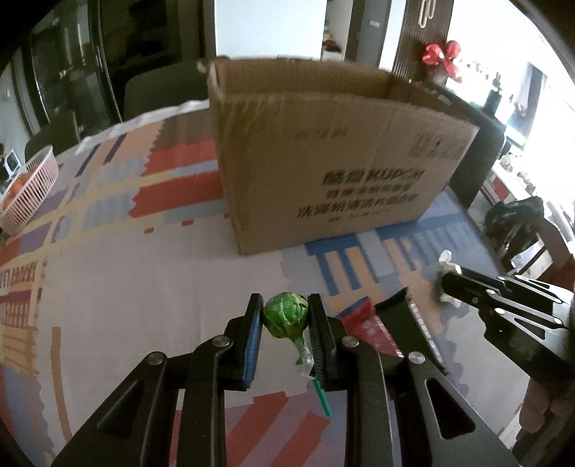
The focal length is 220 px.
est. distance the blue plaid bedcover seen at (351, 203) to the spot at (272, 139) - can't see any blue plaid bedcover
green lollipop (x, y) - (286, 315)
